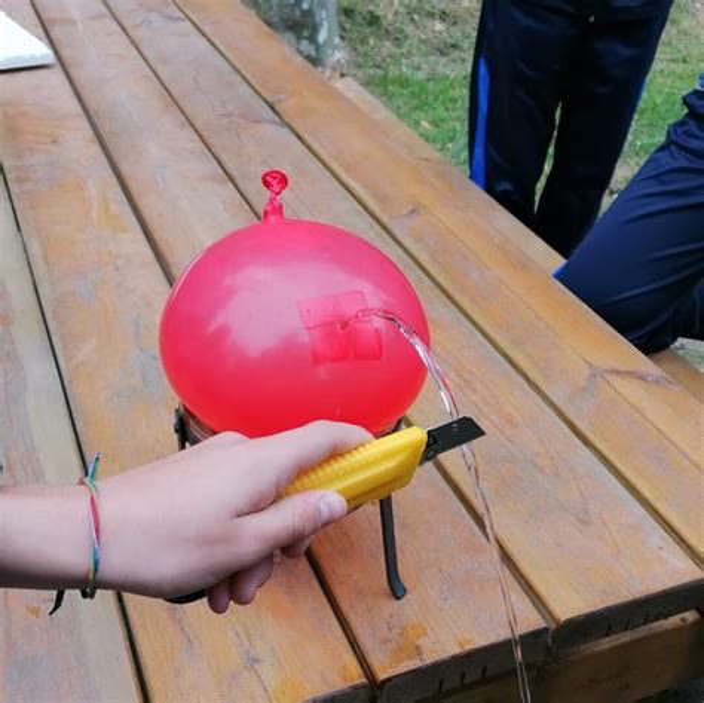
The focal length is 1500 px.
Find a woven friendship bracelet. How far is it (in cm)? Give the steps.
Location: (94, 535)
Opposite edges: (52, 614), (98, 452)
Apparent size = sqrt((98 - 52)**2 + (614 - 452)**2) = 168 px
Actual size ~ 9.4 cm
Depth = focal length * actual size / apparent size = 1500 * 9.4 / 168 = 83.9 cm
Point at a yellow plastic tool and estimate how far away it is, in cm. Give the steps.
Location: (367, 468)
Opposite edges: (284, 494), (427, 443)
Apparent size = sqrt((427 - 284)**2 + (494 - 443)**2) = 152 px
Actual size ~ 8.8 cm
Depth = focal length * actual size / apparent size = 1500 * 8.8 / 152 = 86.8 cm
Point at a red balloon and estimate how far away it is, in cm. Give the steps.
Location: (290, 329)
Opposite edges: (162, 320), (427, 341)
Apparent size = sqrt((427 - 162)**2 + (341 - 320)**2) = 266 px
Actual size ~ 16.8 cm
Depth = focal length * actual size / apparent size = 1500 * 16.8 / 266 = 94.7 cm
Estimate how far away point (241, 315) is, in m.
0.942
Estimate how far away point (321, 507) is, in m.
0.850
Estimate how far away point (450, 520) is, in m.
1.100
